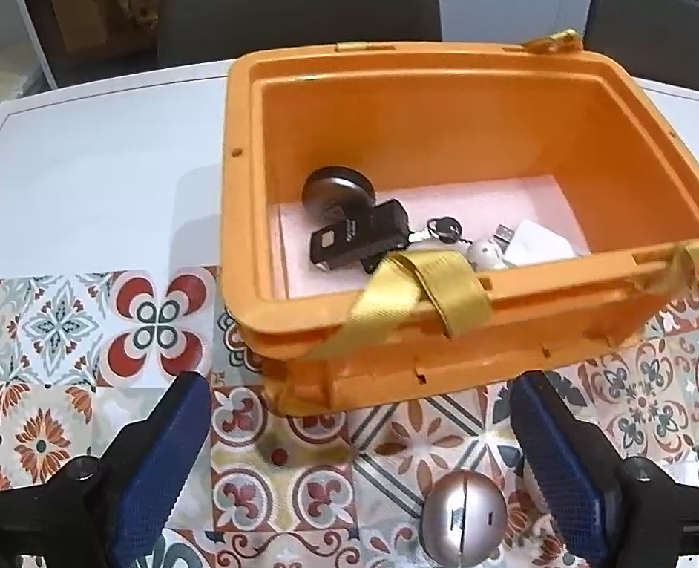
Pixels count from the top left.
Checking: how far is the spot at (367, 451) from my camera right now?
28.5 centimetres.
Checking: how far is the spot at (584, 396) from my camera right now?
30.4 centimetres.
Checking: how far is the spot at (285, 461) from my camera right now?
28.0 centimetres.
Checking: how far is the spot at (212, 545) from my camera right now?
24.9 centimetres.
